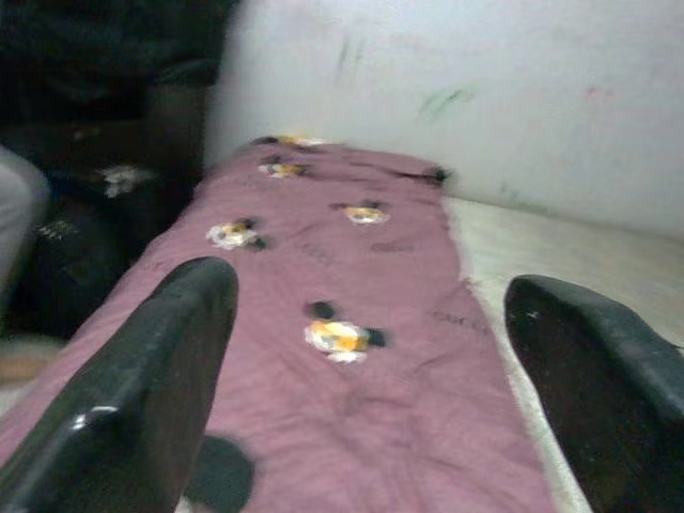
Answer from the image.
**whether point (416, 339) is farther from the viewer than point (308, 440)
1) No
2) Yes**
2

**Who is nearer to the camera, point (298, 496) or point (320, 218)?
1) point (320, 218)
2) point (298, 496)**
2

**What distance is point (438, 103) from the camera at?
1) 2.305 meters
2) 4.052 meters
3) 1.311 meters**
3

**If you measured straight from point (298, 496) to point (416, 339) with a ruler, what would you get?
1) 1.883 meters
2) 0.320 meters
3) 0.578 meters
4) 1.043 meters**
2

**From where this photo was taken, how far away is point (128, 76)?
1) 0.323 meters
2) 0.930 meters
3) 0.548 meters**
2

**How far does the camera sit from point (305, 452)?
1) 0.488 meters
2) 1.005 meters**
1

